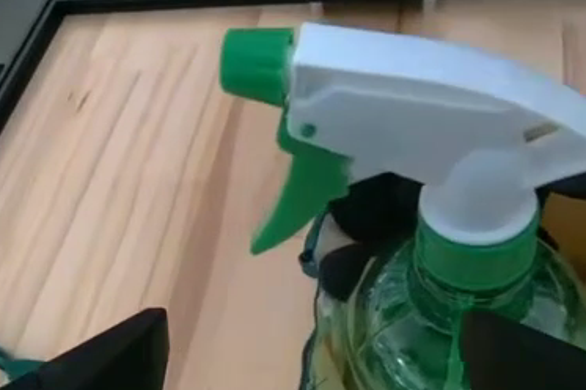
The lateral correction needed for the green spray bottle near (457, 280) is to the right.
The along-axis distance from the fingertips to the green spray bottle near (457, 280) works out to 48 millimeters.
